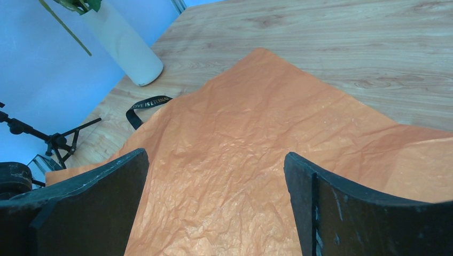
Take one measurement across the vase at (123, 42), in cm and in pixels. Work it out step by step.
Real size ~ 8.7 cm
Endpoints: (110, 54), (136, 32)
Apparent size = sqrt((136 - 110)**2 + (54 - 32)**2) = 34 px
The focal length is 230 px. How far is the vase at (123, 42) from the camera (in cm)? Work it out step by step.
Distance from the camera = focal length * real size / apparent size = 230 * 8.7 / 34 = 58.9 cm
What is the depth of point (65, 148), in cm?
58.7
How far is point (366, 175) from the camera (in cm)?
25.7
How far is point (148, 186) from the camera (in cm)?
40.0
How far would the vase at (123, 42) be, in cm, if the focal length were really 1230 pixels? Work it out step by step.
Distance from the camera = focal length * real size / apparent size = 1230 * 8.7 / 34 = 314.7 cm
